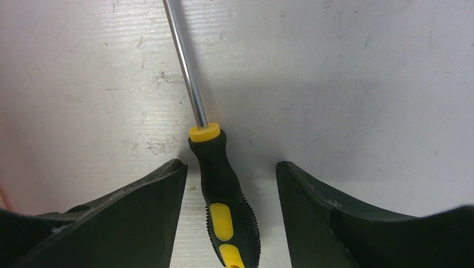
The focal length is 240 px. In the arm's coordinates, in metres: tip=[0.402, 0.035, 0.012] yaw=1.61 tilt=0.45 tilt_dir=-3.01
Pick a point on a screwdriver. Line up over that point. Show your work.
Screwdriver: at (232, 229)
Spot straight below the gripper: (230, 163)
Offset right in the picture ≈ 0.002 m
Offset up in the picture ≈ -0.028 m
Picture right, in the arm's axes = (cos(yaw), sin(yaw)) = (cos(1.61), sin(1.61)) = (-0.039, 0.999)
Picture up, in the arm's axes = (-sin(yaw), cos(yaw)) = (-0.999, -0.039)
Move = offset right × picture right + offset up × picture up = 0.002 × (-0.039, 0.999) + (-0.028) × (-0.999, -0.039) = (0.028, 0.003) m
Goal = tip + move = (0.402, 0.035) + (0.028, 0.003) = (0.430, 0.038) m
Length of the move = √(0.028² + 0.003²) = 0.028 m
Lined up before moving (within 0.02 m)? 0.028 ≥ 0.02, so no
